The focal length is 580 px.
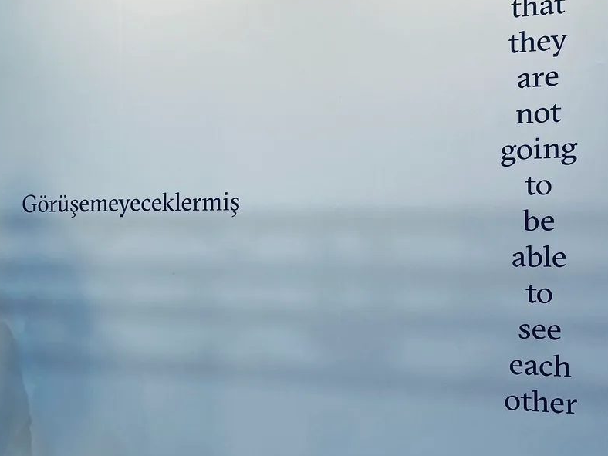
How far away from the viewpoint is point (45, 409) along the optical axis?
2.60 meters

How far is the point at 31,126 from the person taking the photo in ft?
8.72

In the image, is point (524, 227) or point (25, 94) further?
point (25, 94)

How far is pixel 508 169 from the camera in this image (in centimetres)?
222

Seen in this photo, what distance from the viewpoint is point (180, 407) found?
2.45 metres

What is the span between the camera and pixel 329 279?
2325 mm

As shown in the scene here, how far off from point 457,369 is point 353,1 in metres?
1.51

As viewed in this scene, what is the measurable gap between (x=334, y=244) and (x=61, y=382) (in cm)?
141

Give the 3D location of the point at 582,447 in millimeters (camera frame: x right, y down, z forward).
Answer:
(1011, 799, 2134)

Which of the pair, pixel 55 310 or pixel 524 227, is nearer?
pixel 524 227

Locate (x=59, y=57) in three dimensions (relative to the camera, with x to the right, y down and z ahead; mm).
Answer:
(-1129, -787, 2640)

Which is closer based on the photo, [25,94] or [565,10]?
[565,10]

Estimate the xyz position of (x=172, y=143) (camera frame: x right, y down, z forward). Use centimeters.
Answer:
(-57, -37, 250)

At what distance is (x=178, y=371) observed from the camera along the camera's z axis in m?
2.46

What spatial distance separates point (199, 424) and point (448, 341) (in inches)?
43.2

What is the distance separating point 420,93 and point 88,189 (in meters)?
1.50

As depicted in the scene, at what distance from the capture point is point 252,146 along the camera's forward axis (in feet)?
7.95

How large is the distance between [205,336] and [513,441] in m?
1.27

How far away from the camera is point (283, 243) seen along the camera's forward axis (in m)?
2.37

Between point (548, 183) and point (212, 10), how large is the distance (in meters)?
1.54

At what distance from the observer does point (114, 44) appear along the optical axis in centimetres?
259
